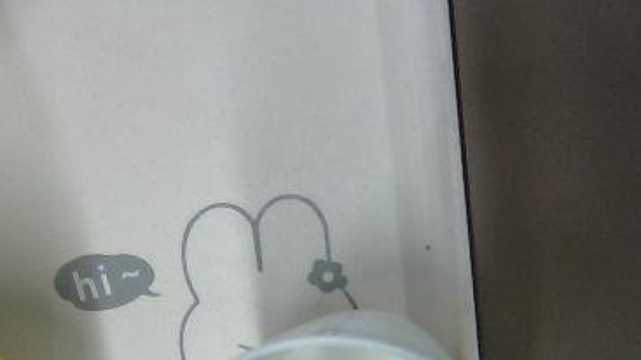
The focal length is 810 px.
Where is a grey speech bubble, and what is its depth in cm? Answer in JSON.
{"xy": [103, 282], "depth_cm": 22.9}
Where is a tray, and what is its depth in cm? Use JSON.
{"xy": [301, 56], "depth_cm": 22.0}
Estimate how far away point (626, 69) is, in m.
0.22
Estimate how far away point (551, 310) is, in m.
0.23
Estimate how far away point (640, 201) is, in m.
0.23
